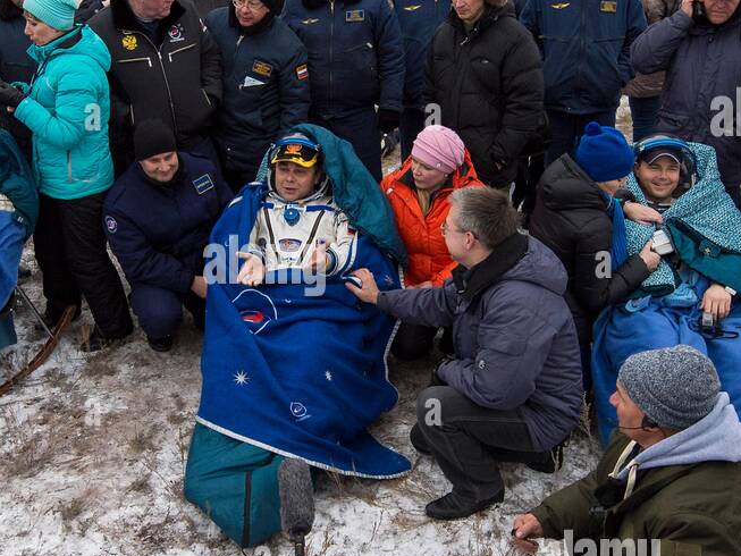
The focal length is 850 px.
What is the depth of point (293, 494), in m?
2.54
